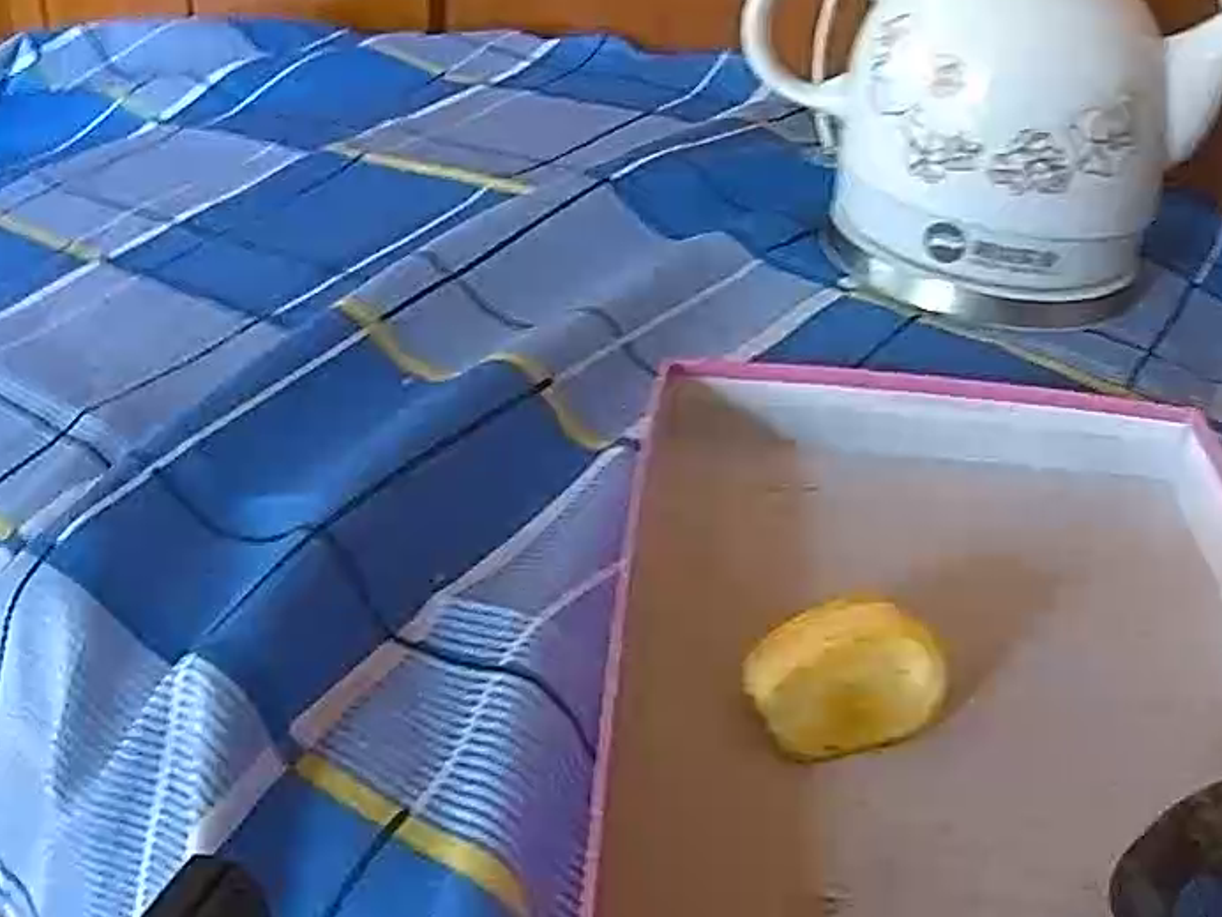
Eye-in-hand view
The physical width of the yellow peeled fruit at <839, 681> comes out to 0.047 m.
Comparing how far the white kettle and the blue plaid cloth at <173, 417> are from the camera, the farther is the white kettle.
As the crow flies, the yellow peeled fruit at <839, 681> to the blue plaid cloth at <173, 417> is 0.246 m.
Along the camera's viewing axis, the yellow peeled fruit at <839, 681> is 0.259 m out.
